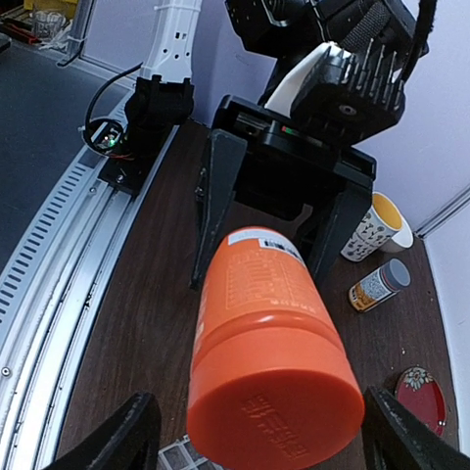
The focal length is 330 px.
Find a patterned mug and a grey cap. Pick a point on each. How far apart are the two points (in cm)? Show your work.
Patterned mug: pixel (382, 220), depth: about 54.6 cm
Grey cap: pixel (395, 273), depth: about 49.8 cm
Difference in the image plane: about 8.6 cm
Depth difference = 54.6 - 49.8 = 4.8 cm
Total distance = sqrt(difference in the image plane^2 + depth difference^2) = sqrt(8.6^2 + 4.8^2) = 9.8 cm
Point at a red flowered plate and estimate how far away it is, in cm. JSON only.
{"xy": [419, 394], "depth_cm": 51.3}
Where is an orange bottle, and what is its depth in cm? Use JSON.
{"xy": [275, 401], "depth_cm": 7.5}
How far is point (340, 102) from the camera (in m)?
0.113
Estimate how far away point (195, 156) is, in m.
0.591
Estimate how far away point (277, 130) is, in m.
0.174
